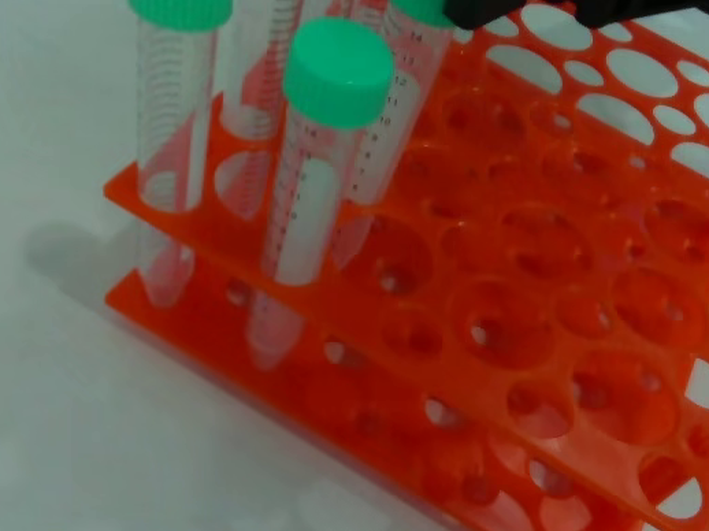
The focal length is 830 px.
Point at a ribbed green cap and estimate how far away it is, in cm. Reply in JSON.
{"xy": [338, 66], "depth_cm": 14.2}
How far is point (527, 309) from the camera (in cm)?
21.2
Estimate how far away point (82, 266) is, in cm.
24.2
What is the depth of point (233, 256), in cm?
19.6
